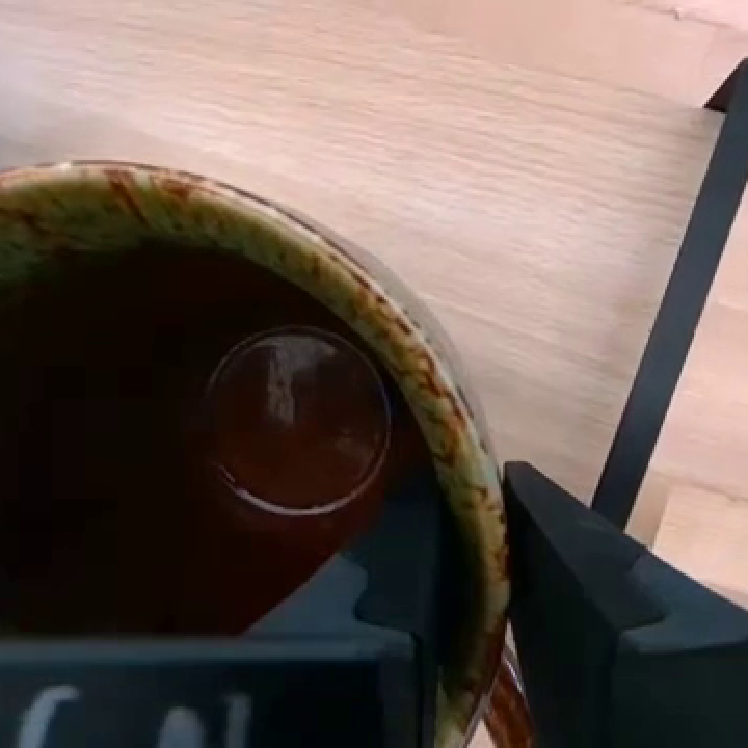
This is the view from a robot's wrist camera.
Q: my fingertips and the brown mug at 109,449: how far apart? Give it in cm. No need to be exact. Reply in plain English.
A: My estimate: 8 cm.
